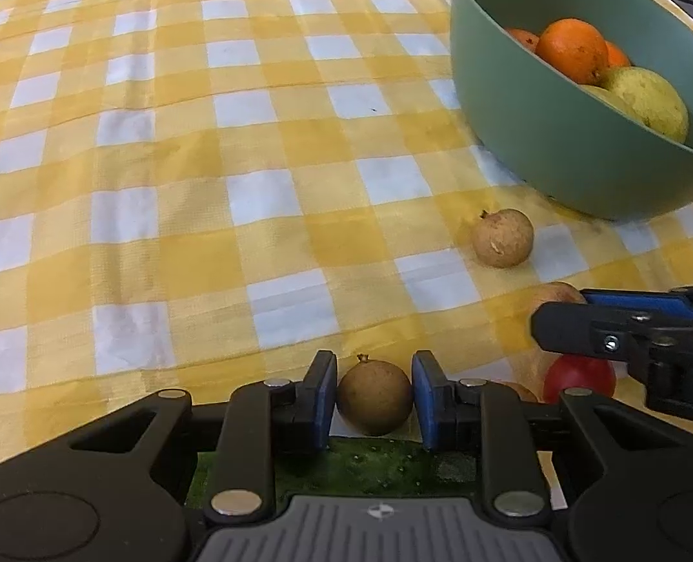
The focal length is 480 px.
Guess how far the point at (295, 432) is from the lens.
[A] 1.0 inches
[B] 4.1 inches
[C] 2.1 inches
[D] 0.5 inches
[B]
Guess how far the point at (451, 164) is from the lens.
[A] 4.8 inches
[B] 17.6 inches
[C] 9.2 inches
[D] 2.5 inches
[C]
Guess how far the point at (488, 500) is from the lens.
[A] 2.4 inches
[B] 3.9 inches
[A]
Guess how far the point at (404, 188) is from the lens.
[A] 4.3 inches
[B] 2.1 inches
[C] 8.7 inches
[C]
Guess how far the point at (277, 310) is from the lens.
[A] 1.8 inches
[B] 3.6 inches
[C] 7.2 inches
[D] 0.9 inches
[C]
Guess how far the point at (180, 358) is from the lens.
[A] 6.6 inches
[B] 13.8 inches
[A]
